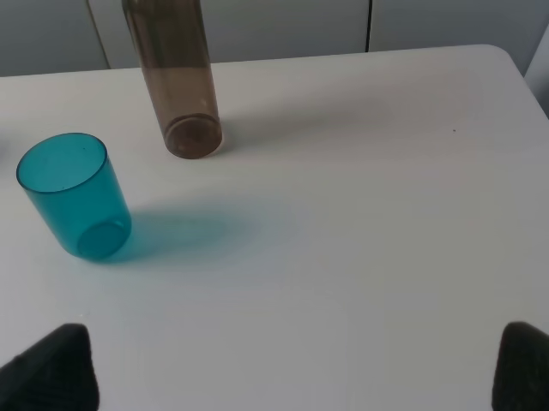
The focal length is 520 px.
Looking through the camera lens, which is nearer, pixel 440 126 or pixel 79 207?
pixel 79 207

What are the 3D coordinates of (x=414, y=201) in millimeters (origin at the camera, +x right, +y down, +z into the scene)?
(128, -5, 486)

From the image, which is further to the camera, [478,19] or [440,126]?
[478,19]

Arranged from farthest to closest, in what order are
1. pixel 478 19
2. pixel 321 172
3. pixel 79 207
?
pixel 478 19
pixel 321 172
pixel 79 207

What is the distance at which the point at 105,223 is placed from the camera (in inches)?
17.13

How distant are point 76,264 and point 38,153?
98 mm

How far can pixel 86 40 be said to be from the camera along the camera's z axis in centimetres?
76.8

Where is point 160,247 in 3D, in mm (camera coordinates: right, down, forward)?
(-102, 36, 461)

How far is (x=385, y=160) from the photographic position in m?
0.52

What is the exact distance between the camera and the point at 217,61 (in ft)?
2.54

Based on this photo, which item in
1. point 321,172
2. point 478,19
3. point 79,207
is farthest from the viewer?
point 478,19

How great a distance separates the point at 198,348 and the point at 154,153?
0.730 feet

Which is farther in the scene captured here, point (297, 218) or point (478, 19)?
point (478, 19)

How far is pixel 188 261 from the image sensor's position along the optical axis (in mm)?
450

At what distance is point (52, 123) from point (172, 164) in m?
0.15

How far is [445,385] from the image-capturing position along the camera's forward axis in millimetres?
375

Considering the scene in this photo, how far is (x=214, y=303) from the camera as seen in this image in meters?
0.42

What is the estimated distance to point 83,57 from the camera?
2.593 feet

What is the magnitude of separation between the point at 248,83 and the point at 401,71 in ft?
0.59

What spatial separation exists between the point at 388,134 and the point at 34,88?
0.40 m

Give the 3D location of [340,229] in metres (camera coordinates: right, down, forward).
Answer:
(0.057, 0.021, 0.467)

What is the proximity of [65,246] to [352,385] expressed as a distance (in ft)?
0.85

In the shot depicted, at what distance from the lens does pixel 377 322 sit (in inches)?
16.06
